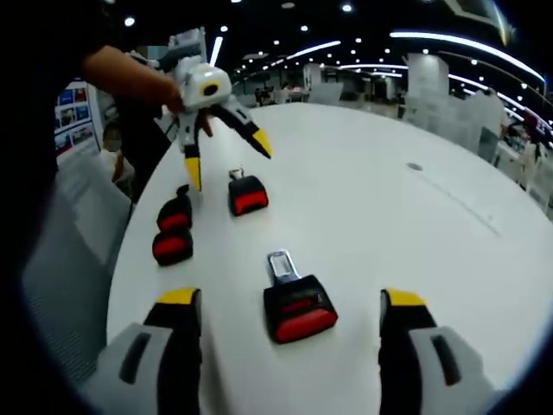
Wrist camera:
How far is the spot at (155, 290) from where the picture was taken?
I'd say 157 mm.

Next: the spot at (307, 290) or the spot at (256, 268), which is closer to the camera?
That would be the spot at (307, 290).

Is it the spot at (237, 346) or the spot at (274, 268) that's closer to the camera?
That would be the spot at (237, 346).

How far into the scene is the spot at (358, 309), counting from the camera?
It's 131 mm away.

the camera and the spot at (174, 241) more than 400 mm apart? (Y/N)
N.

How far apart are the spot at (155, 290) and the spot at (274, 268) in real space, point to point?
~141 mm

